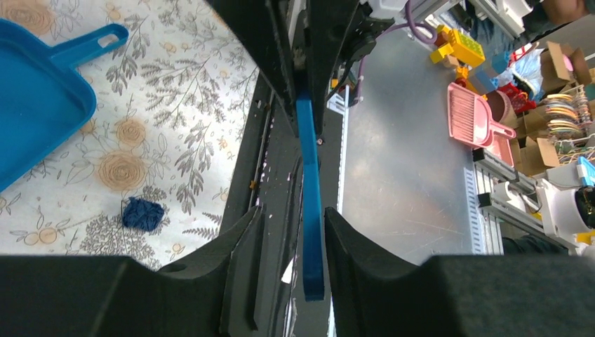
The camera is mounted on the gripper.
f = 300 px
- Along the approach vector, what's the offset from the TCP to the blue dustpan? Give it in centimeters. Tell me briefly.
- Close to 14.0cm.
- The blue dustpan sits on which side of the fingers, left or right? Tell me briefly.
- Left, that's it.
